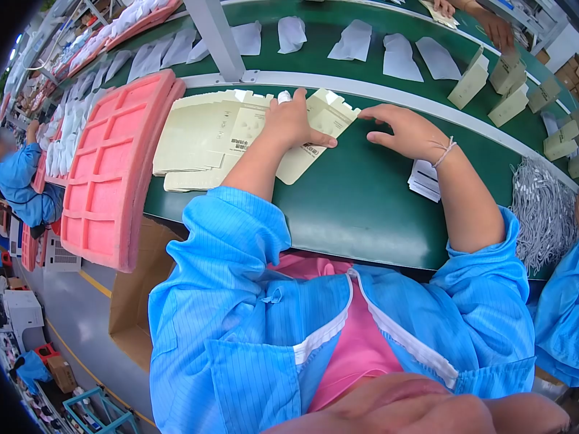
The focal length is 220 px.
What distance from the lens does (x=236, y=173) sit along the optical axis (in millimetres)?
292

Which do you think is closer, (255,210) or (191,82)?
(255,210)

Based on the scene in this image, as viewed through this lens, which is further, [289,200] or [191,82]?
[191,82]

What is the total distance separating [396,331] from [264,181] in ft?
0.779

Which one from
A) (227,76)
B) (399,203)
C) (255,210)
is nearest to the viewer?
(255,210)

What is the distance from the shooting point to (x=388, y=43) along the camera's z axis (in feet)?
1.177

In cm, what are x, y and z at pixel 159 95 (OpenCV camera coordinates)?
(-28.1, -25.3, 36.2)

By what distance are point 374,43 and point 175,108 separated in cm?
45.3

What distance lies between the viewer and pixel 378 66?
37.2 centimetres

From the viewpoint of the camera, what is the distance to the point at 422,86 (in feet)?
1.179

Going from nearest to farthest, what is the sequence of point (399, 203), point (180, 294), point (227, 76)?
point (180, 294), point (399, 203), point (227, 76)

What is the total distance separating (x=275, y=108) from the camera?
332 millimetres

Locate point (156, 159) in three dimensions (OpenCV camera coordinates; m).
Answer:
(-0.259, -0.108, 0.365)

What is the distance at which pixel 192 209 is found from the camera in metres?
0.291

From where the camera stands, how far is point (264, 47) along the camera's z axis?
42.1cm

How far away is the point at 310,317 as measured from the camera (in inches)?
9.19

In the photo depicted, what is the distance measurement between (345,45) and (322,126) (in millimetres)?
223

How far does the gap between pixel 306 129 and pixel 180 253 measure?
25.1 centimetres

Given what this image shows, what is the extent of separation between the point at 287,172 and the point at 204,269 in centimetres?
19.7

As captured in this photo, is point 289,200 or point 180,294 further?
point 289,200

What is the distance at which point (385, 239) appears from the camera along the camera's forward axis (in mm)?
322

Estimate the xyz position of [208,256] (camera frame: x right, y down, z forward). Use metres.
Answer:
(-0.105, 0.051, 0.274)

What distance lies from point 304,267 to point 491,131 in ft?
1.722
